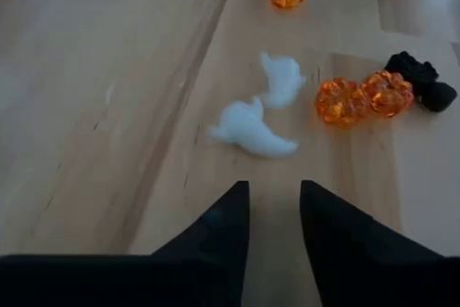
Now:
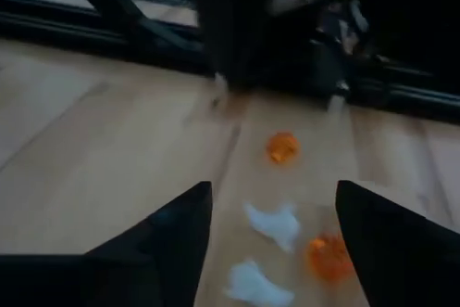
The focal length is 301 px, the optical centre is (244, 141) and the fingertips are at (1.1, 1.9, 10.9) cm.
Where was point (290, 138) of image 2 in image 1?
out of view
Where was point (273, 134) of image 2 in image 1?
out of view
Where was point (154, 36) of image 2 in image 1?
out of view
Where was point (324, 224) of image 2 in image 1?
[335, 74]
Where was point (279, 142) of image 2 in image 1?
out of view
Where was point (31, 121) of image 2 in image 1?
out of view
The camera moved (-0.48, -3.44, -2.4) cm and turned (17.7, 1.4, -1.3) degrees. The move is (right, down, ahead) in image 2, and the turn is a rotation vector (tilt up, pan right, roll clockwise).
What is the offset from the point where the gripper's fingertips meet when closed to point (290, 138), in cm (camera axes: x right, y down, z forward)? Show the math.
Same point in image 1: out of view, so can't triangulate
Estimated depth ≈ 21.8 cm
Right of the camera = (x − centre x) × depth / focal length = (290 − 244) × 21.8 / 301 = 3.3 cm
Down from the camera = (y − centre y) × depth / focal length = (138 − 141) × 21.8 / 301 = -0.2 cm
From the fingertips = (right, down, depth) − fingertips = (3.3, -0.2, 21.8) − (1.1, 1.9, 10.9) = (2.2, -2.1, 10.9) cm
If I closed now, would that point be between the fingertips? no
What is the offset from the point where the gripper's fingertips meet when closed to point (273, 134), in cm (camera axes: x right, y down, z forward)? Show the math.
Same point in image 1: out of view, so can't triangulate
Estimated depth ≈ 22.2 cm
Right of the camera = (x − centre x) × depth / focal length = (273 − 244) × 22.2 / 301 = 2.1 cm
Down from the camera = (y − centre y) × depth / focal length = (134 − 141) × 22.2 / 301 = -0.5 cm
From the fingertips = (right, down, depth) − fingertips = (2.1, -0.5, 22.2) − (1.1, 1.9, 10.9) = (1.0, -2.4, 11.3) cm
If I closed now, would that point be between the fingertips? no
